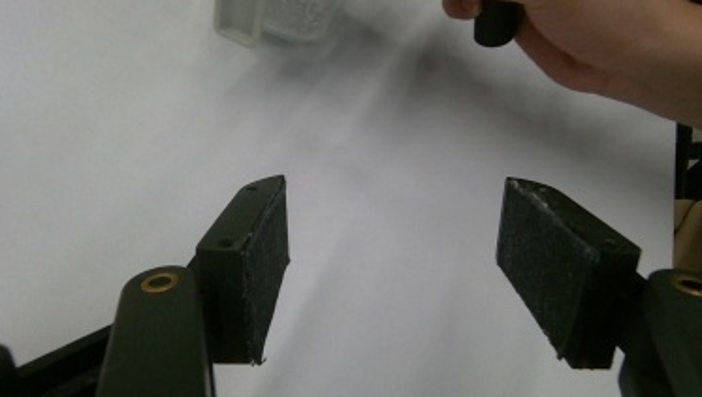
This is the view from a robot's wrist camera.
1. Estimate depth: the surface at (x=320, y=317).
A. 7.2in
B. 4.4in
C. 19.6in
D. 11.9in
A
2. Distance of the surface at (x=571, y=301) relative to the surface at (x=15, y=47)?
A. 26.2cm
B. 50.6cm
A
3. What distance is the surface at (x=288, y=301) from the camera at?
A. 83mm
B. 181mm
B
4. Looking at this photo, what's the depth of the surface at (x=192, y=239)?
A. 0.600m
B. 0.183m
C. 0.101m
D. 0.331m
B
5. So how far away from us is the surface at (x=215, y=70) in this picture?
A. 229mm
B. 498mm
A
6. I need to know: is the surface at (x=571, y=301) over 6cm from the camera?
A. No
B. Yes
B
